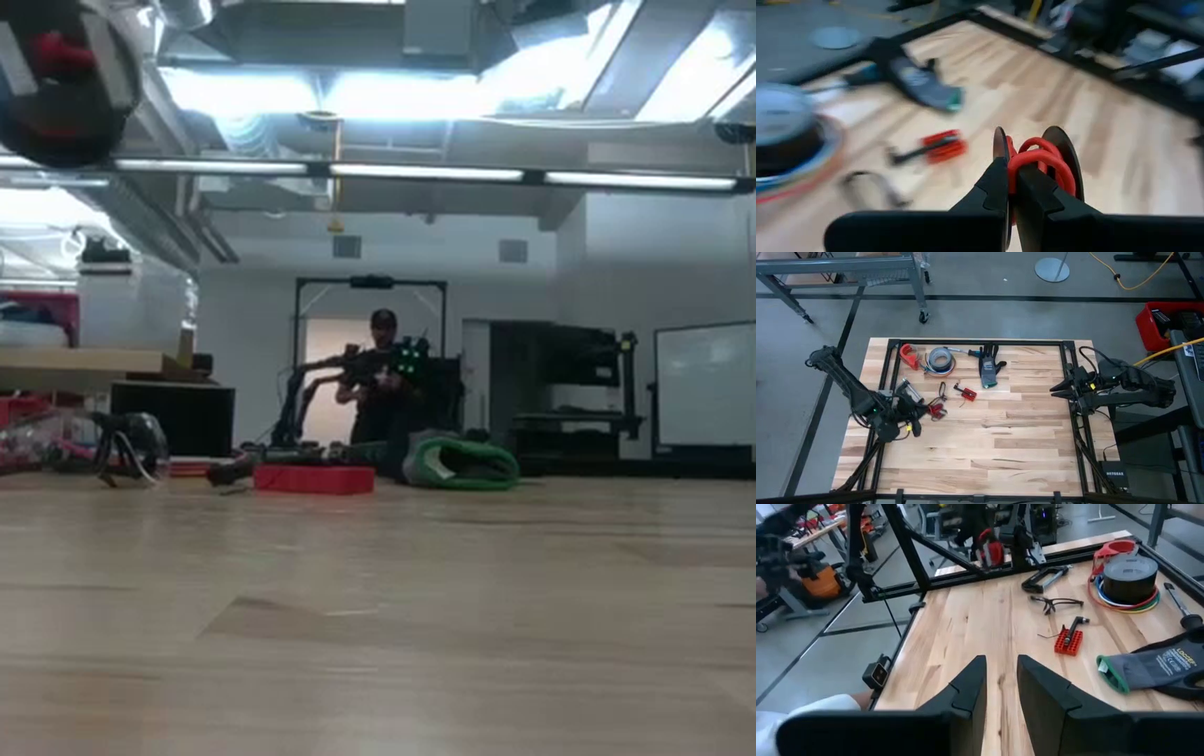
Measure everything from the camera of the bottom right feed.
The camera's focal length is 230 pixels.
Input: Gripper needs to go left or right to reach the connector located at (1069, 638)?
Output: right
